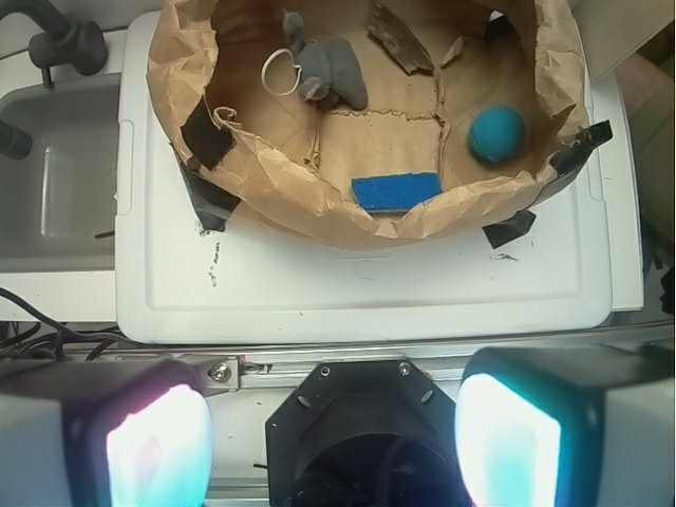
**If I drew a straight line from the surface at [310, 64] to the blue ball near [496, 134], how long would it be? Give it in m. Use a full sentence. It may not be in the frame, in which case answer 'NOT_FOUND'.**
From the surface at [310, 64] to the blue ball near [496, 134] it is 0.151 metres.

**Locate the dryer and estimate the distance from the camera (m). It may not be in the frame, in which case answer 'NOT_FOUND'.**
NOT_FOUND

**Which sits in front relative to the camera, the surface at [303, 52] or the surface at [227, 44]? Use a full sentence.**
Out of the surface at [303, 52] and the surface at [227, 44], closest to the camera is the surface at [303, 52].

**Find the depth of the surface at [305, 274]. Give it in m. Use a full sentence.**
The surface at [305, 274] appears at a camera distance of 0.283 metres.

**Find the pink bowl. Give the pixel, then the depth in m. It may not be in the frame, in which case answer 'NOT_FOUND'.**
NOT_FOUND

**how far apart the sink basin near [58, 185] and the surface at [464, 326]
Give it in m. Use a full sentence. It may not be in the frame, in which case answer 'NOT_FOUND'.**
The real-world distance between the sink basin near [58, 185] and the surface at [464, 326] is approximately 0.419 metres.

